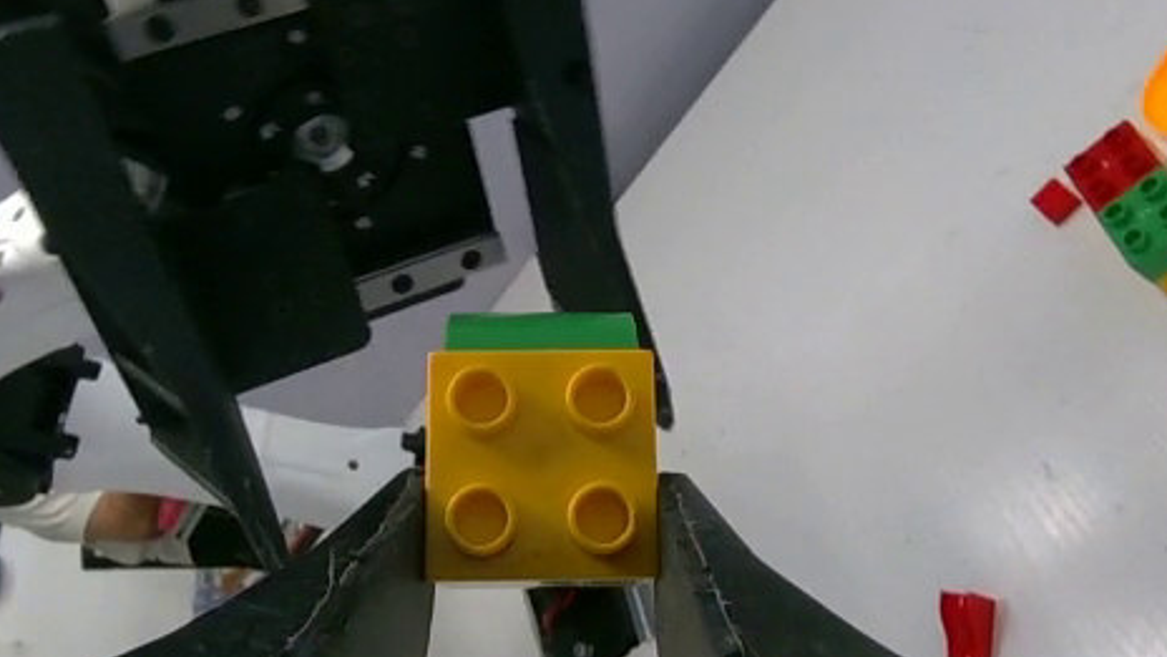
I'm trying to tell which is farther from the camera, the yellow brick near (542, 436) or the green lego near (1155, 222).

The green lego.

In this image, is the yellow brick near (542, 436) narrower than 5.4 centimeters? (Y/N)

Y.

